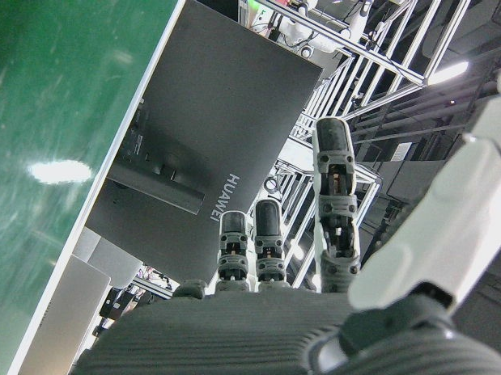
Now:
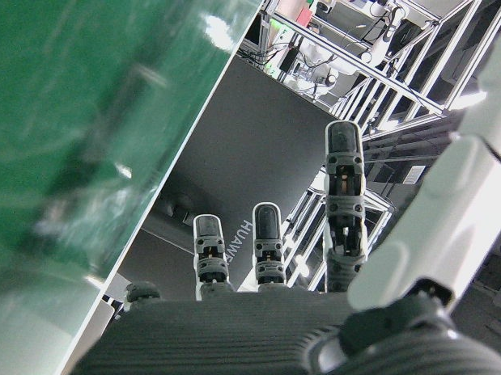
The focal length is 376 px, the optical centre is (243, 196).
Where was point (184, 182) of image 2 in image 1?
[171, 142]
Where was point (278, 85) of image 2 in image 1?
[255, 34]
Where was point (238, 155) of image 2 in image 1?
[221, 109]
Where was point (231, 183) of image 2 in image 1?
[217, 139]
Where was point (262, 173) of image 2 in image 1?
[246, 125]
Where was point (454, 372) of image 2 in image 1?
on the gripper
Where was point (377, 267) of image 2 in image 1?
on the gripper
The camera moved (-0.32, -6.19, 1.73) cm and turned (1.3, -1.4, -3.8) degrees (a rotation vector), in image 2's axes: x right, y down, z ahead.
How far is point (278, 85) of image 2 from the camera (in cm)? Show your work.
In image 1: (255, 34)
Lens distortion: small
Without the rotation = (255, 34) rotated by (-1.3, 1.4, 3.8) degrees = (274, 45)
Parallax in y = 45 - 85 = -40 px
Pixels from centre = 45 - 196 = -151 px
Depth = (focal length · move down - pixels from centre · move ahead) / parallax = (376 · (-6.19) - (-151) · 1.73) / (-40) = (-2327.44 - (-261.23)) / (-40) = -2066.21 / (-40) = 51.7 cm
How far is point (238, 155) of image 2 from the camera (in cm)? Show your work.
In image 1: (221, 109)
Lens distortion: small
Without the rotation = (221, 109) rotated by (-1.3, 1.4, 3.8) degrees = (236, 117)
Parallax in y = 117 - 155 = -38 px
Pixels from centre = 117 - 196 = -79 px
Depth = (focal length · move down - pixels from centre · move ahead) / parallax = (376 · (-6.19) - (-79) · 1.73) / (-38) = (-2327.44 - (-136.67)) / (-38) = -2190.77 / (-38) = 57.7 cm
